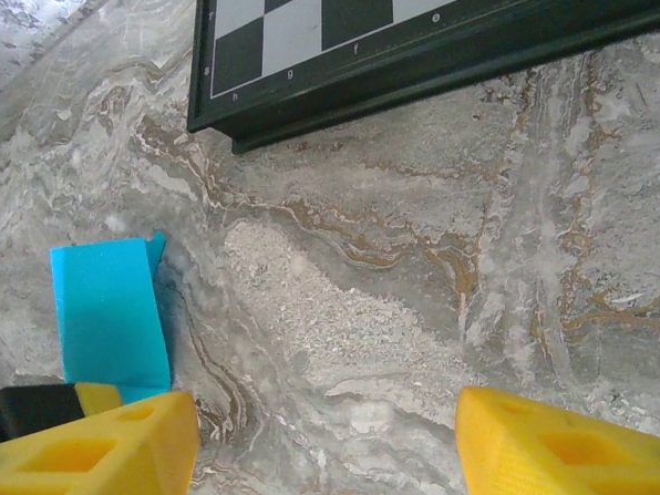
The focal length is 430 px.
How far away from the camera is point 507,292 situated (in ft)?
0.632

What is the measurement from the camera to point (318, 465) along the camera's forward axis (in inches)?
8.92

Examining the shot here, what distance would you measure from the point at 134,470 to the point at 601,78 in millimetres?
220

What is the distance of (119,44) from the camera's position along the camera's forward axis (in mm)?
416

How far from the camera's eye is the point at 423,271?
8.46 inches

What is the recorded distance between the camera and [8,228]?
47.7cm

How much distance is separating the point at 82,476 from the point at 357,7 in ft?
0.724

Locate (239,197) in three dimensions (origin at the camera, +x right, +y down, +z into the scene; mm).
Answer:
(-61, -34, 291)

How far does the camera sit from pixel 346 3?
0.217 metres

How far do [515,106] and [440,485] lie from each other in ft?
0.584

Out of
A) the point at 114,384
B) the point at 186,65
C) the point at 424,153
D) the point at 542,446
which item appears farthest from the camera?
the point at 186,65

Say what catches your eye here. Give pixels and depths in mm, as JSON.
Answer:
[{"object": "chessboard", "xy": [332, 26], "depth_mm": 220}]

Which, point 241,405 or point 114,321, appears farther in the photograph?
point 114,321

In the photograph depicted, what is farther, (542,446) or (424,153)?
(424,153)

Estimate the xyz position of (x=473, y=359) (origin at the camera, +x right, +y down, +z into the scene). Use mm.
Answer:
(65, 50, 196)

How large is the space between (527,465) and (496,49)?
0.188 meters

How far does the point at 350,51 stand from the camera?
21.1 cm

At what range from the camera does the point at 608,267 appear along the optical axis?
0.572 ft
